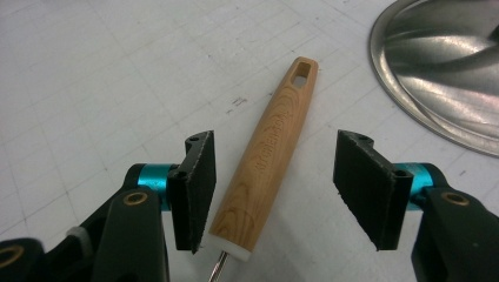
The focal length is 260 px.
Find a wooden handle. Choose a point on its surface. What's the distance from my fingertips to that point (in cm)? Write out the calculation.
Where the fingertips would meet: at (269, 155), depth ≈ 11.2 cm
Wooden handle: at (243, 212), depth ≈ 11.3 cm
Ahead = object depth − fingertip depth = 11.3 − 11.2 = 0.1 cm
Right of the fingertips ≈ -1.2 cm
Down from the fingertips ≈ 2.5 cm
Distance = √(ahead² + right² + down²) = √(0.1² + (-1.2)² + 2.5²) = 2.8 cm
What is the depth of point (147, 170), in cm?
7.8
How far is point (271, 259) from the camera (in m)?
0.117
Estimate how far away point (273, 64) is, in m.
0.175
